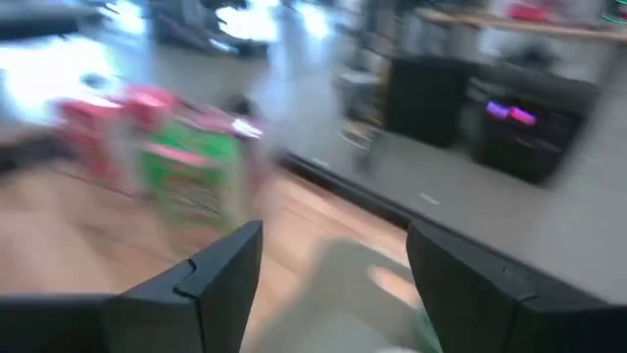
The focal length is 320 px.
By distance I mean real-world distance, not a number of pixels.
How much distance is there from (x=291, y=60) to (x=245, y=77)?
0.84 meters

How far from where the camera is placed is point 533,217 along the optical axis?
1745 millimetres

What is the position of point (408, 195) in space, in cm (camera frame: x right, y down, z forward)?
(56.9, 9.8, 186.4)

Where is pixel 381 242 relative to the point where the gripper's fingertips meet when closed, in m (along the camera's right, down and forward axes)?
(0.068, 0.052, 0.245)

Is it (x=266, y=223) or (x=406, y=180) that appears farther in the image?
(x=406, y=180)

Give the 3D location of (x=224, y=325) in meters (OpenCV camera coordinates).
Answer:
(-0.020, 0.033, 0.072)

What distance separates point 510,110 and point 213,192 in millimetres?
2205

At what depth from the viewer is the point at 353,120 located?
2615 mm

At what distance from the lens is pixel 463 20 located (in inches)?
95.16

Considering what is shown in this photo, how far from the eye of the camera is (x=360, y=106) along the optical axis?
285.3 centimetres

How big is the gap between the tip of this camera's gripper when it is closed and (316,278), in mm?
154

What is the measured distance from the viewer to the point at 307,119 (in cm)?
269.4

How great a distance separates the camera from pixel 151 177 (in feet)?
0.91

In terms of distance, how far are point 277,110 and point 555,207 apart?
2.14 m

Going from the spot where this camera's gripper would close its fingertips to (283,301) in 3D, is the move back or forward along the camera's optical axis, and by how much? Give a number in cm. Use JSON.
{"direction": "forward", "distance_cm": 17.8}

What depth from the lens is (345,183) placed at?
42.0 centimetres

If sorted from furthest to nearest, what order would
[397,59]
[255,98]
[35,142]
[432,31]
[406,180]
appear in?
[255,98] > [432,31] > [397,59] > [406,180] > [35,142]

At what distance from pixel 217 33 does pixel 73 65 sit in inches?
140.14

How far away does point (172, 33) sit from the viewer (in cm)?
436.3

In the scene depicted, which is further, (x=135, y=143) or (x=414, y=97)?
(x=414, y=97)

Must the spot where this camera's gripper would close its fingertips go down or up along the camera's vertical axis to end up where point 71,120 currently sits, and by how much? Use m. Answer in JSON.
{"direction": "up", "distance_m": 0.081}

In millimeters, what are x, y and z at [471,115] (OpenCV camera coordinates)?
(1164, -461, 2291)

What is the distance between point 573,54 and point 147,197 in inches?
115.78

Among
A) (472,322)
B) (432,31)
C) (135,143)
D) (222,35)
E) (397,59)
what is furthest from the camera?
(222,35)

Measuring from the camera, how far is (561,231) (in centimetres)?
165.5

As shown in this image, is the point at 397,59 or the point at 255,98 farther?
the point at 255,98

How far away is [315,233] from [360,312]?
113 mm
